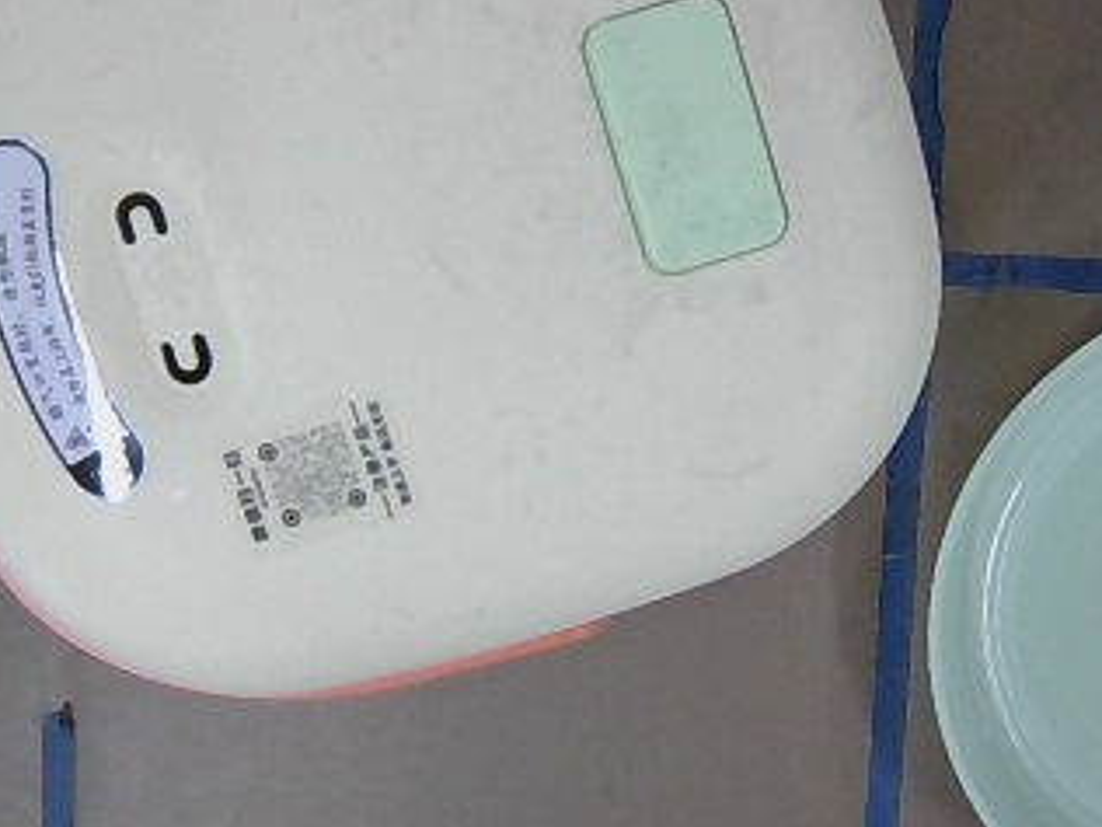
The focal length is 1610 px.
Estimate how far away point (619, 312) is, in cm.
27.9
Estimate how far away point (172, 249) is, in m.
0.277
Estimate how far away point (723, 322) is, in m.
0.280
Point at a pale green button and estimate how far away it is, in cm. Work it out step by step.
Location: (667, 75)
Edge pixels: (649, 10), (723, 261)
Apparent size = √((723 - 649)² + (261 - 10)²) = 262 px
Real size ≈ 4.4 cm
Depth = focal length · real size / apparent size = 1610 · 4.4 / 262 = 27.0 cm
